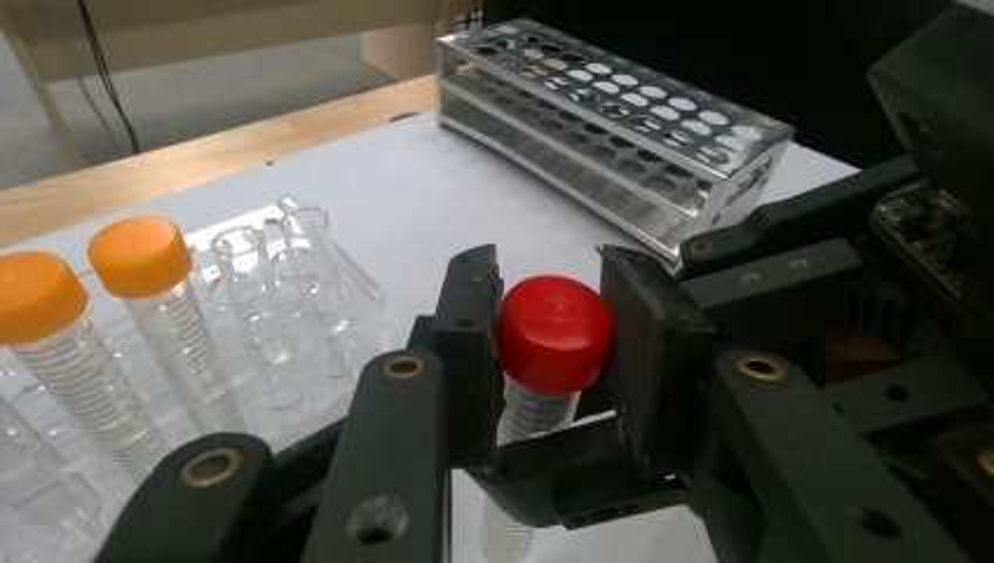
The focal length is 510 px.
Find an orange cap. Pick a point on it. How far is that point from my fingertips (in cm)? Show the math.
Where the fingertips would meet: pixel (542, 290), depth: about 11.2 cm
Orange cap: pixel (43, 294), depth: about 11.3 cm
Ahead = object depth - fingertip depth = 11.3 - 11.2 = 0.1 cm
Right of the fingertips: about -11.1 cm
Down from the fingertips: about 0.1 cm
Distance = sqrt(ahead^2 + right^2 + down^2) = sqrt(0.1^2 + (-11.1)^2 + 0.1^2) = 11.1 cm
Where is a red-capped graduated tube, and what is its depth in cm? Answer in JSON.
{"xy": [554, 324], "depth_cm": 9.4}
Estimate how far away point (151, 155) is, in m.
0.401
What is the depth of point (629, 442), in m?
0.098
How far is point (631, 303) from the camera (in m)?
0.088
